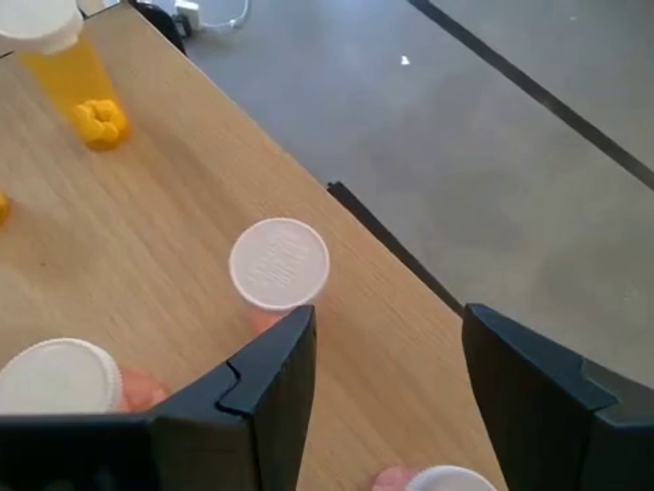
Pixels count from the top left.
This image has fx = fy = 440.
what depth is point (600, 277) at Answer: ~128.1cm
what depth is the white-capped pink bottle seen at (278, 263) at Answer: ~11.6cm
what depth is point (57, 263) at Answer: ~17.6cm
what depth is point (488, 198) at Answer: ~137.2cm
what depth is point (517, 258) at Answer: ~129.2cm
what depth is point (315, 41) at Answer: ~159.0cm
